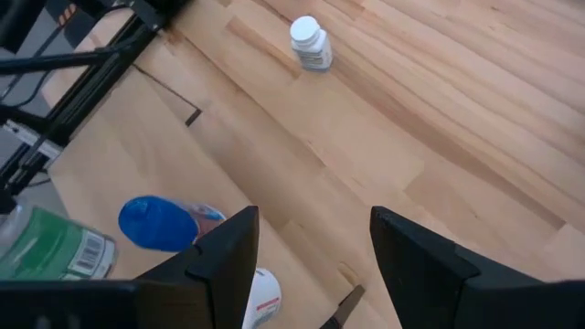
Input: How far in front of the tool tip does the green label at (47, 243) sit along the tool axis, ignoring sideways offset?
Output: about 3.8 in
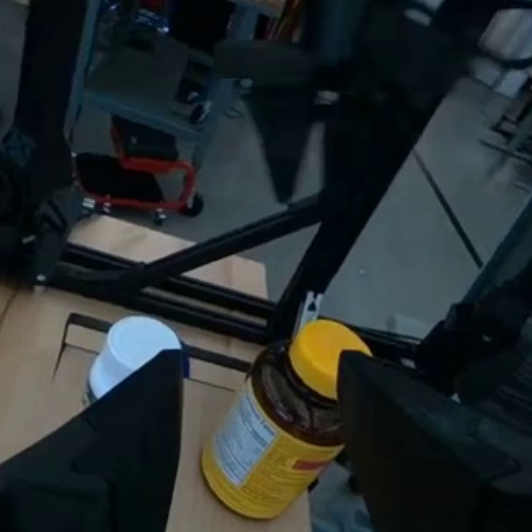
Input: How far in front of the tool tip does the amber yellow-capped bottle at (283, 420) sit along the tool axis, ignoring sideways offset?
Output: about 6.1 in
